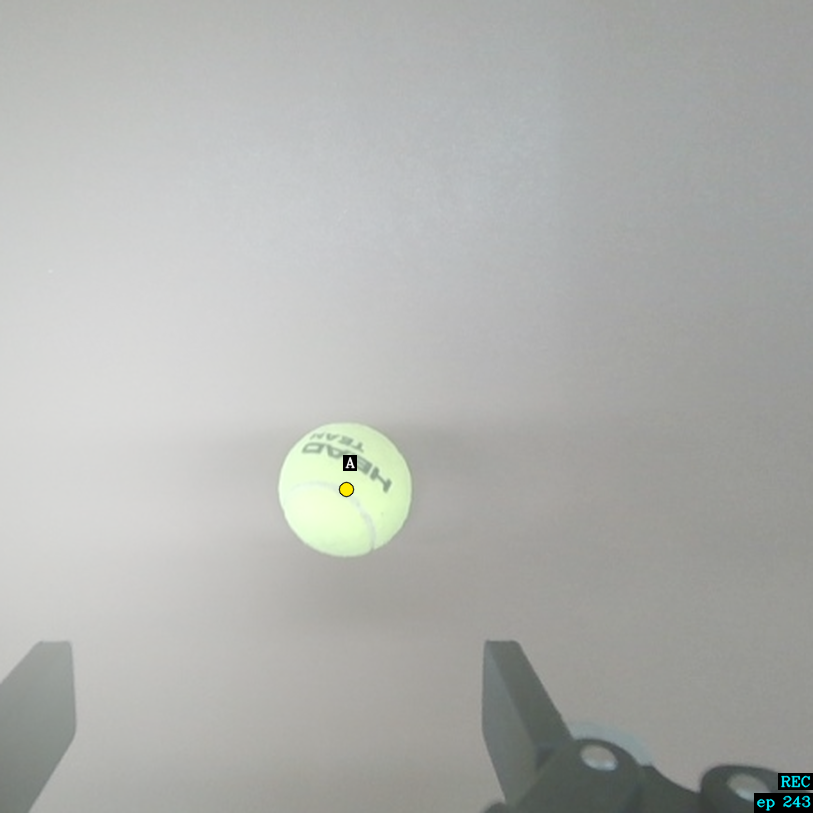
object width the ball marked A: 0.065 metres.
